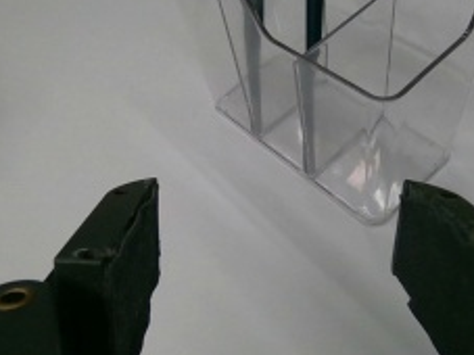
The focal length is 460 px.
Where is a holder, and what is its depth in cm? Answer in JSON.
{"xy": [351, 103], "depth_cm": 15.8}
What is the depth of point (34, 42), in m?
0.373
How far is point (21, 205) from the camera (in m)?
0.274
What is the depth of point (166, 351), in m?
0.203
